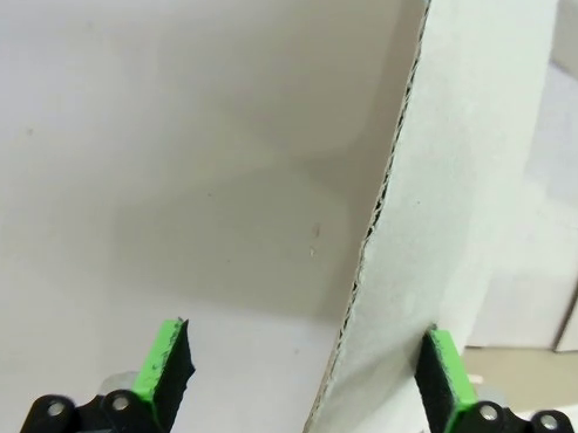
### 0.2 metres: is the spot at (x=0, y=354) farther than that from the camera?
yes

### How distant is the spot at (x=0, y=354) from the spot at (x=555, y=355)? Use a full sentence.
The 3D distance between the spot at (x=555, y=355) and the spot at (x=0, y=354) comes to 0.48 metres.

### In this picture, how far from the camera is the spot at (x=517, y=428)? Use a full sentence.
The spot at (x=517, y=428) lies at roughly 0.09 metres from the camera.

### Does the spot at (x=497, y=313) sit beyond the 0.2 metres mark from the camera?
yes

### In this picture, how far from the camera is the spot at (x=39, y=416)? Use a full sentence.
From the lens, the spot at (x=39, y=416) is about 0.08 metres away.

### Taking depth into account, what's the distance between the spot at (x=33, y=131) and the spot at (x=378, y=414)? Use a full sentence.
A straight line from the spot at (x=33, y=131) to the spot at (x=378, y=414) would be 0.24 metres long.

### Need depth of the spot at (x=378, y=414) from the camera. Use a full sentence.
The camera is separated from the spot at (x=378, y=414) by 0.14 metres.

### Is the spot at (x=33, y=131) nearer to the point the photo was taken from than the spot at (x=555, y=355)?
yes

